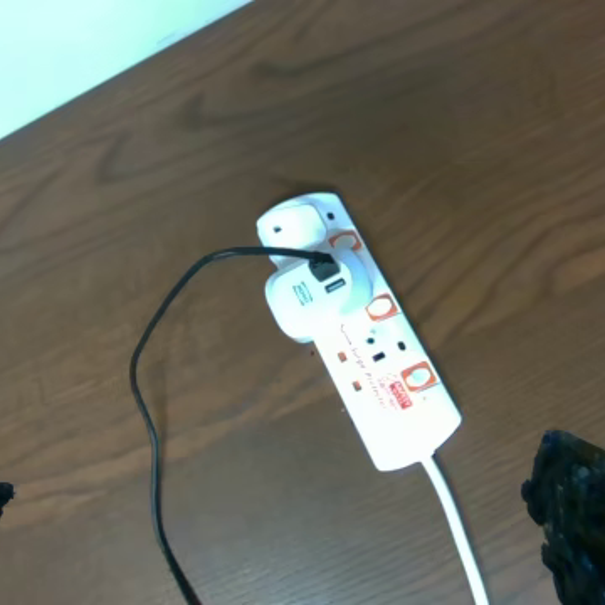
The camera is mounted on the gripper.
<question>Horizontal alignment with the white adapter at (336, 310) requires moving which way, left or right? Answer in a sentence.</question>
<answer>Horizontally, the white adapter at (336, 310) is offset from the gripper to the right.</answer>
<question>How much further along its pointing direction must the tool tip go to reach the level of the white adapter at (336, 310)? A rough figure will do. Answer in a sentence.</question>
<answer>Only counting the approach direction, the white adapter at (336, 310) is forward of the fingertip plane by 26 cm.</answer>
